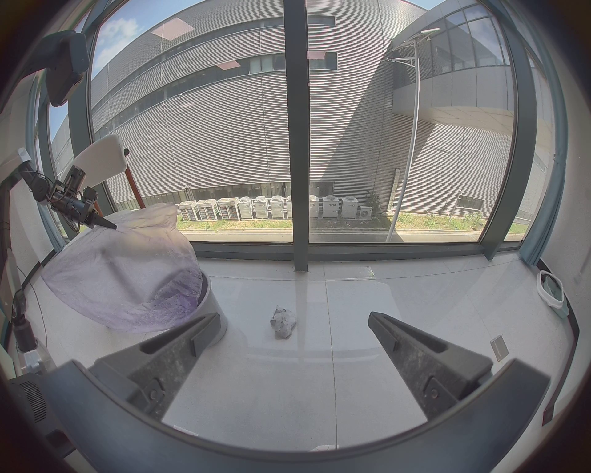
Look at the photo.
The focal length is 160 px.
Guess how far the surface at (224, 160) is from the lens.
approx. 676 millimetres
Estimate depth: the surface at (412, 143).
approx. 566 millimetres
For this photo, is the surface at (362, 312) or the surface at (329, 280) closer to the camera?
the surface at (362, 312)
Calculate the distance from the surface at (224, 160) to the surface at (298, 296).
approx. 711 millimetres
